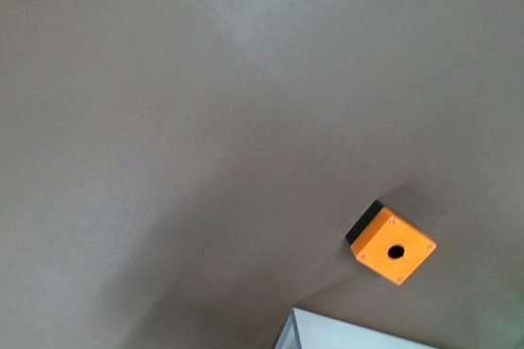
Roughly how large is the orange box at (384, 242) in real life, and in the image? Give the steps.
True span ≈ 9.6 cm
Opposite edges: (357, 222), (417, 266)
Span in the image = sqrt((417 - 357)^2 + (266 - 222)^2) = 74 px
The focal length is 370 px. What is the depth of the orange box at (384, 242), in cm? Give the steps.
Depth = focal length * true span / span in the image = 370 * 9.6 / 74 = 48.0 cm
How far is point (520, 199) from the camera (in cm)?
49.9
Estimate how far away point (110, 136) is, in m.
0.474
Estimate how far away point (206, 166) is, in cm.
48.8
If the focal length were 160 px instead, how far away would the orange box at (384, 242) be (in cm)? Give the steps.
Depth = focal length * true span / span in the image = 160 * 9.6 / 74 = 20.8 cm
